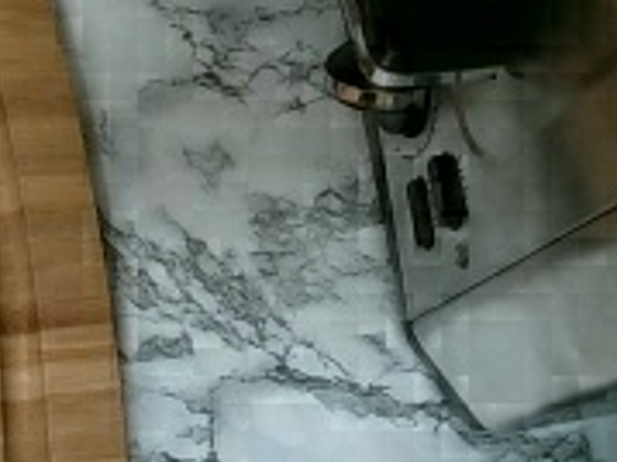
Tell me how far into the scene pixel x=584, y=380 sits, measured from the camera. Measure in centimetres. Round it.
Answer: roughly 20 cm
If I drew a straight line from pixel x=163, y=32 to pixel x=256, y=294, how long would it be in centimetres? Round it.
Answer: roughly 8 cm
Need depth of pixel x=256, y=294 from the camera. Measure in centimetres. Round it.
Answer: roughly 27 cm
Range to pixel x=32, y=60 in centimetres? Round it.
Answer: roughly 26 cm
How far is pixel x=315, y=256 to pixel x=177, y=394 in centimetres? Round it.
Answer: roughly 5 cm
Under 10 cm from the camera, pixel x=177, y=394? Reply YES or NO.
Answer: NO
How much distance separates the camera from pixel x=225, y=46 in centimetres? Round it.
Answer: roughly 29 cm
